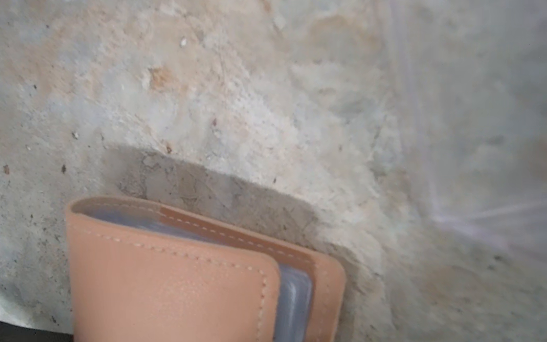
1. Does pixel (443, 61) fall at a range of less than 10 cm from the camera?
(A) No
(B) Yes
B
2. Which lies at the greater depth: pixel (19, 140) or pixel (343, 24)?
(A) pixel (19, 140)
(B) pixel (343, 24)
A
3. Between pixel (306, 88) and pixel (149, 24), how far is it?
(A) 5.1 cm
(B) 9.1 cm
A
4. Give an estimate of the distance between pixel (19, 140) and pixel (343, 24).
(A) 24.5 cm
(B) 47.3 cm
(C) 12.7 cm
(D) 91.2 cm
C
